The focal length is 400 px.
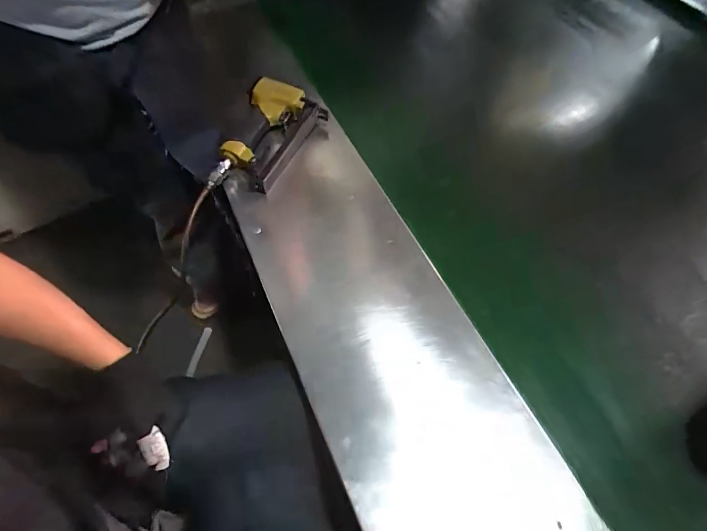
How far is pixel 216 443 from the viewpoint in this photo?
52.9 centimetres

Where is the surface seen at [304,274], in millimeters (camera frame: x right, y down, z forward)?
(-98, 18, 763)

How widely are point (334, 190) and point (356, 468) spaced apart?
18.05 inches

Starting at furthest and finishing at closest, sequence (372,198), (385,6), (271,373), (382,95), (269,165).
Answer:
1. (382,95)
2. (385,6)
3. (372,198)
4. (269,165)
5. (271,373)

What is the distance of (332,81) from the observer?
1391 mm

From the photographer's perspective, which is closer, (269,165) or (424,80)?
(269,165)

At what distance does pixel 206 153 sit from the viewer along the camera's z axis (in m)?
0.616

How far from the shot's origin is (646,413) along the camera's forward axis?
0.518 m

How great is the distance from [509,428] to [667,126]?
892 millimetres

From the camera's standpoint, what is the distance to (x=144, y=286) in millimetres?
1142

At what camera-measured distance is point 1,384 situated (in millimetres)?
434

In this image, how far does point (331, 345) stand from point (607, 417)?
0.360 m

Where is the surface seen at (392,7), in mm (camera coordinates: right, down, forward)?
(105, -750, 1224)

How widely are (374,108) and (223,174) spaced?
3.048 ft

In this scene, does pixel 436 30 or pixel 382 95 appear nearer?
pixel 436 30

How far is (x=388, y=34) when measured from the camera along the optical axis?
128.5 cm

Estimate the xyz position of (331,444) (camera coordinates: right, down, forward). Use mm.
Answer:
(-27, 197, 435)

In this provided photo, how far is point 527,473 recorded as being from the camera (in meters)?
0.432

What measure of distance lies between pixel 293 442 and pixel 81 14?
580 millimetres

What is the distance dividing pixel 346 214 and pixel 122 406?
1.513 feet

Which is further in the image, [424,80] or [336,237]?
[424,80]

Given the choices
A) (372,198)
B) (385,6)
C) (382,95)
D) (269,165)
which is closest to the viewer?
(269,165)

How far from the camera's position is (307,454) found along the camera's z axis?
0.556m
